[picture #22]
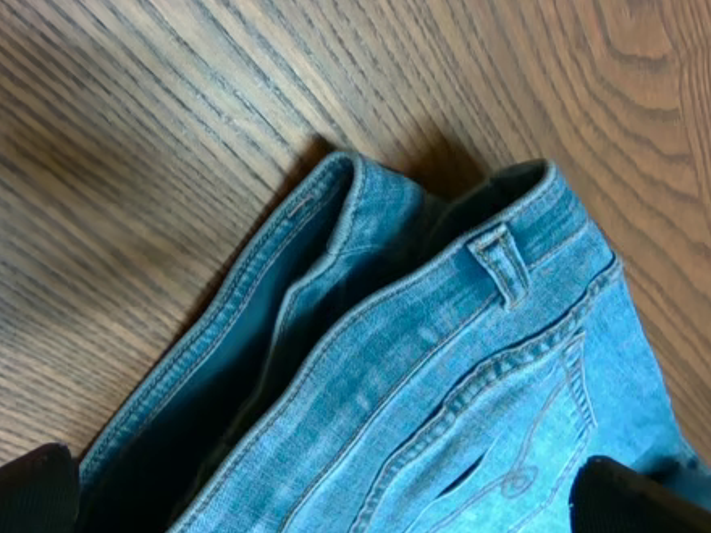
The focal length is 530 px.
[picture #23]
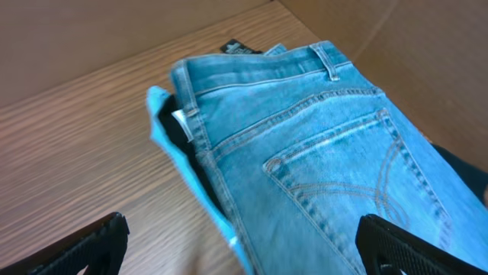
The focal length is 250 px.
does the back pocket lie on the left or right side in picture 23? Right.
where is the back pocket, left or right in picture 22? Right.
